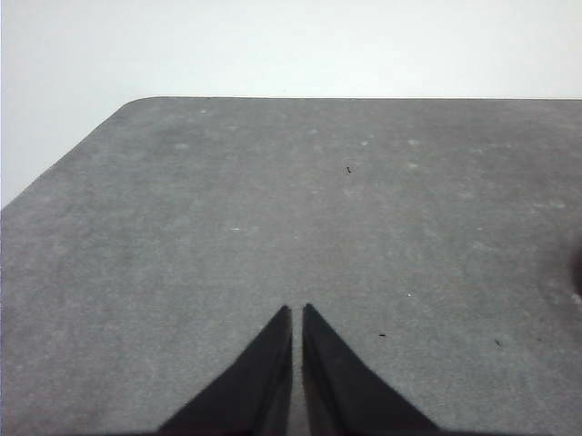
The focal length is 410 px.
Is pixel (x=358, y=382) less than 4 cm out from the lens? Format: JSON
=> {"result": false}
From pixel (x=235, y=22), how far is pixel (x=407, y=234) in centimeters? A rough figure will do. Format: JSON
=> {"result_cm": 45}
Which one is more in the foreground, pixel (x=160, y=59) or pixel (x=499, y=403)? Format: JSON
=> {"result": "pixel (x=499, y=403)"}
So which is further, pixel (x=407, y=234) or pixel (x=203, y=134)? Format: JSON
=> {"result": "pixel (x=203, y=134)"}
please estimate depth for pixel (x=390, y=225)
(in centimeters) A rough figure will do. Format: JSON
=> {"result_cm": 38}
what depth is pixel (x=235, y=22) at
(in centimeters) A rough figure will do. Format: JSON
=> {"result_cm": 63}
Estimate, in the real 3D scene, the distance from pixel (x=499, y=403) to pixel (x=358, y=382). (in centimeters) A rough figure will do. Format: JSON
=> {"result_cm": 19}
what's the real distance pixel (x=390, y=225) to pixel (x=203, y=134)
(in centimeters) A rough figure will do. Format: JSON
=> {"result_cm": 30}
